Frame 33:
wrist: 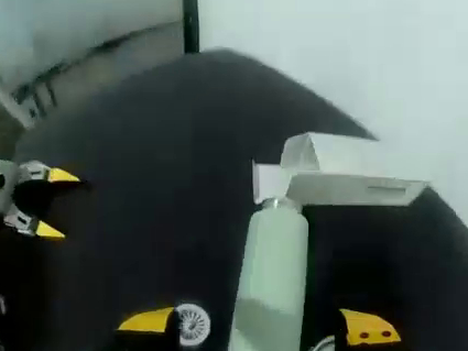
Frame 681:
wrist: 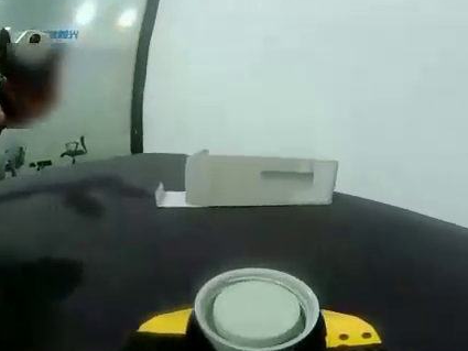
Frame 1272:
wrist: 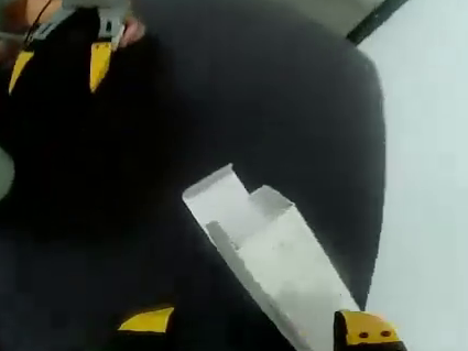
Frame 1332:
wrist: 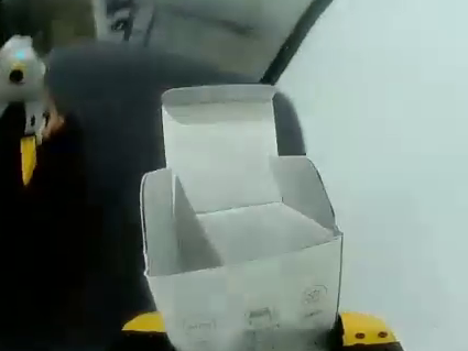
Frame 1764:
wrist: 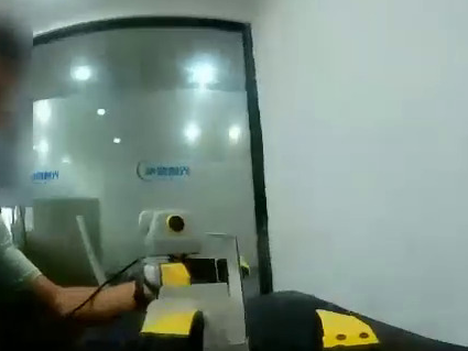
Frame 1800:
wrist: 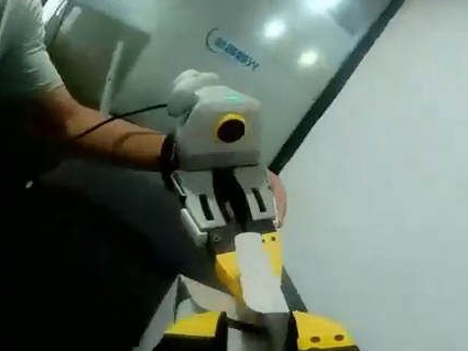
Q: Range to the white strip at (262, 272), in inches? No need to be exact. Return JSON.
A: {"result_in": 5}
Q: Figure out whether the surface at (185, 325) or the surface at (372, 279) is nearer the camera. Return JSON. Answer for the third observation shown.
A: {"result": "surface at (185, 325)"}
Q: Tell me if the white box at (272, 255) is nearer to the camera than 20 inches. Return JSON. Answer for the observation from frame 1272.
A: {"result": true}
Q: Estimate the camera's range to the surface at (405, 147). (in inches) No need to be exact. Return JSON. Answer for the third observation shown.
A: {"result_in": 13}
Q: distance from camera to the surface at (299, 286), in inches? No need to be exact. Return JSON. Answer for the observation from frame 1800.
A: {"result_in": 23}
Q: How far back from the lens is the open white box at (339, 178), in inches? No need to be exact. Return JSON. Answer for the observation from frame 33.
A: {"result_in": 9}
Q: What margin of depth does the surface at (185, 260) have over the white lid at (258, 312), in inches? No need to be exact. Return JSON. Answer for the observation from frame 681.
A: {"result_in": 3}
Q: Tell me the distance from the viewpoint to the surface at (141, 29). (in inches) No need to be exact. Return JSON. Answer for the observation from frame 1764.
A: {"result_in": 46}
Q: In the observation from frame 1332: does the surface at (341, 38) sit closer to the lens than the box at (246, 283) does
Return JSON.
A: {"result": false}
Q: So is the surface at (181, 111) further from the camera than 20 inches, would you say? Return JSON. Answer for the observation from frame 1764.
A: {"result": true}
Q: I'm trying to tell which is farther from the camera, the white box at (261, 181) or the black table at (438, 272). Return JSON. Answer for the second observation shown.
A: {"result": "white box"}
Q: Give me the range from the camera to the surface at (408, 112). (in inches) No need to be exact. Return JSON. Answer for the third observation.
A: {"result_in": 14}
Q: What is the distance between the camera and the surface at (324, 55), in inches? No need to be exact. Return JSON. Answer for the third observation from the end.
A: {"result_in": 21}
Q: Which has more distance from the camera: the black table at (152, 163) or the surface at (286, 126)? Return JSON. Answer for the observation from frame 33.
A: {"result": "surface at (286, 126)"}
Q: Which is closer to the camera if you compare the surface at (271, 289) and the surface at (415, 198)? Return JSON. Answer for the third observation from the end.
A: {"result": "surface at (271, 289)"}
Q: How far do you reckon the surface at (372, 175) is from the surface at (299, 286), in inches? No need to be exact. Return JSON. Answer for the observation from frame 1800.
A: {"result_in": 15}
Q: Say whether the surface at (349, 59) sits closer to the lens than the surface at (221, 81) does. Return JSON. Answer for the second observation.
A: {"result": true}
